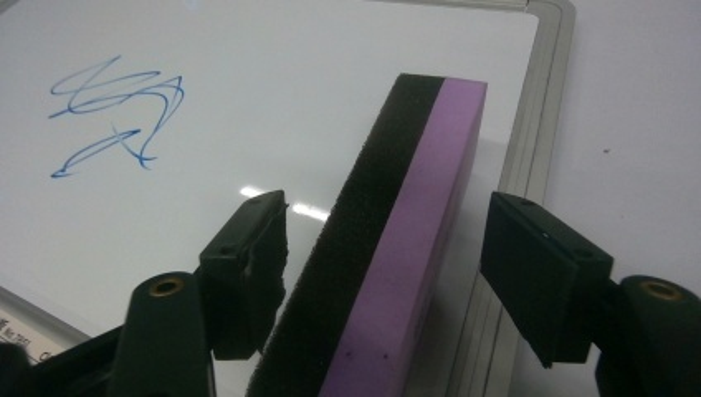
**Question:** Estimate depth: the whiteboard at (x=529, y=166). (in millimeters)
**Answer:** It's about 152 mm away.

**Question:** Would you say the surface at (x=473, y=143) is behind the surface at (x=541, y=138), depth-wise, from the camera's view?
**Answer:** no

**Question:** Depth of the surface at (x=181, y=57) from the viewer? (in millimeters)
**Answer:** It's roughly 232 mm from the lens.

**Question:** From where this photo was taken, how far away is the surface at (x=412, y=184)? (in millimeters)
**Answer:** Maybe 97 mm.

**Question:** Estimate how far from the lens the surface at (x=171, y=121) is. (in millimeters)
**Answer:** The camera is 202 mm from the surface at (x=171, y=121).

**Question:** What distance separates the surface at (x=96, y=250) from the camera? (in millimeters)
**Answer:** 165 mm or so.

**Question:** In three-dimensional space, how far apart are the whiteboard at (x=529, y=166) and the surface at (x=541, y=138)? (in millimeters)
**Answer:** 17 mm

**Question:** how far is it the surface at (x=212, y=146) to the surface at (x=181, y=57)
(in millimeters)
**Answer:** Around 88 mm, point to point.

